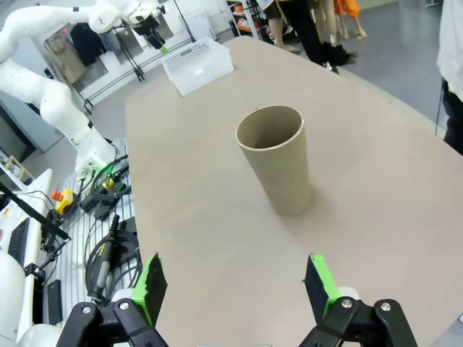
Tell which is farther away: the white basket at (207, 61) or the tan cup at (270, 135). Answer in a sentence. Answer: The white basket is more distant.
How much is the width of the tan cup at (270, 135)? No need to be exact. Tell me briefly. Answer: Just about 74 millimetres.
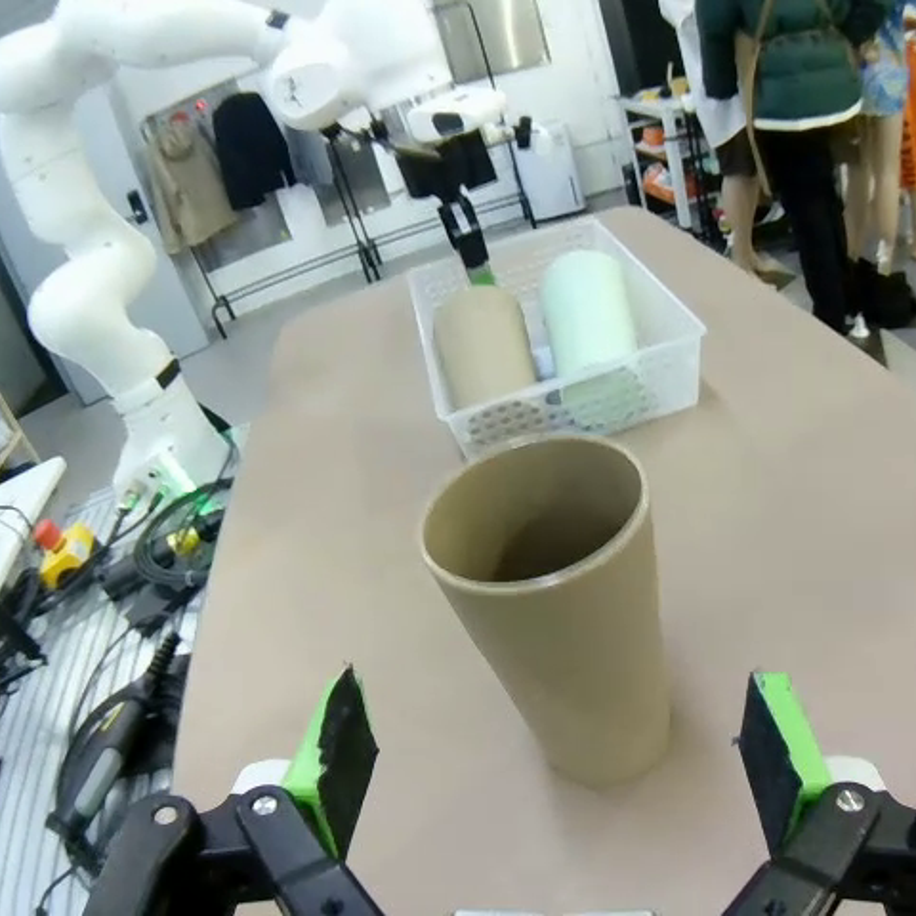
Tell which is farther away: the basket at (647, 386) or the tan cup at (537, 539). Answer in a sentence. Answer: The basket is more distant.
